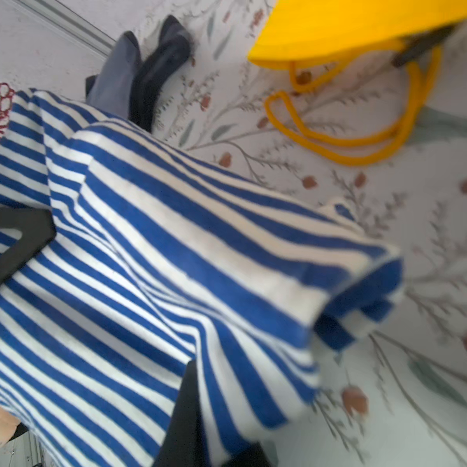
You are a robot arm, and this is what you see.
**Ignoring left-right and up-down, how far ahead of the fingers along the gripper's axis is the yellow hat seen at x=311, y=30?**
approximately 125mm

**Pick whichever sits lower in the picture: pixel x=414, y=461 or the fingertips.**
pixel x=414, y=461

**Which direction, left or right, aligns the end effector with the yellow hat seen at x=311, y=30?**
right

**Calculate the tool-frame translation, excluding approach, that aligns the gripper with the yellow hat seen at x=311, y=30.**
right 58mm, up 117mm

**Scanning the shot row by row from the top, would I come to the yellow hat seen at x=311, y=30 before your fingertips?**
yes

